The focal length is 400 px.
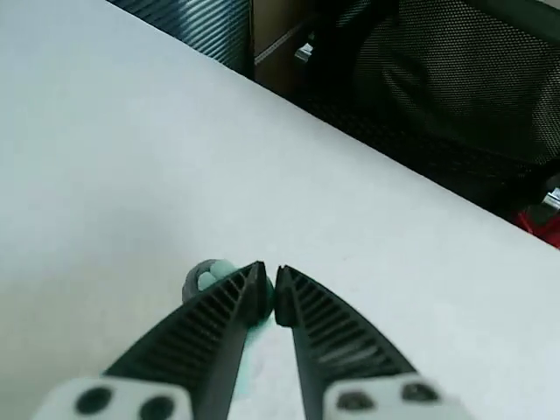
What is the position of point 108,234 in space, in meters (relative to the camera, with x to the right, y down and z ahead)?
(-0.148, 0.027, 0.352)

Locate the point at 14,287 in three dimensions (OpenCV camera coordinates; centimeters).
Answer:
(-20.8, 6.7, 31.9)

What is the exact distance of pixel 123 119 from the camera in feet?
1.365

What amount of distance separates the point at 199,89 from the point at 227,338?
0.393 m

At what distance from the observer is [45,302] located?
317 mm

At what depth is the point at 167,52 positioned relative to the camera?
0.471 metres

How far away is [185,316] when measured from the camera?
0.336 feet

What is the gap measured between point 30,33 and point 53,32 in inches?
1.00

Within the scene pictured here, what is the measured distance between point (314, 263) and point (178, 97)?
23.7cm

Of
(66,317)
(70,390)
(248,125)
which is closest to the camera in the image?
(70,390)

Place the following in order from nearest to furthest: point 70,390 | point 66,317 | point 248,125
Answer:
1. point 70,390
2. point 66,317
3. point 248,125

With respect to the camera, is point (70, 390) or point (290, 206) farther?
point (290, 206)

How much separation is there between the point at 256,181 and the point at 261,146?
44 millimetres

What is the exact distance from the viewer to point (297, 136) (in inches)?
17.11

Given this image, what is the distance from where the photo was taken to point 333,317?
0.104 metres

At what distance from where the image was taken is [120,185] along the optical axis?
14.88 inches

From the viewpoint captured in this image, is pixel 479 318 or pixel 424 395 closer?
pixel 424 395

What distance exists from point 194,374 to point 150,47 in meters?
0.465

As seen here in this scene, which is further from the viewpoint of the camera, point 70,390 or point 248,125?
point 248,125

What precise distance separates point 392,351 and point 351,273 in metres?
0.278

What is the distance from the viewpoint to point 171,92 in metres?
0.442

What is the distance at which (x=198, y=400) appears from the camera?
77 millimetres

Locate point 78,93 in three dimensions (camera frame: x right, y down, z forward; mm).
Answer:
(-209, -118, 424)
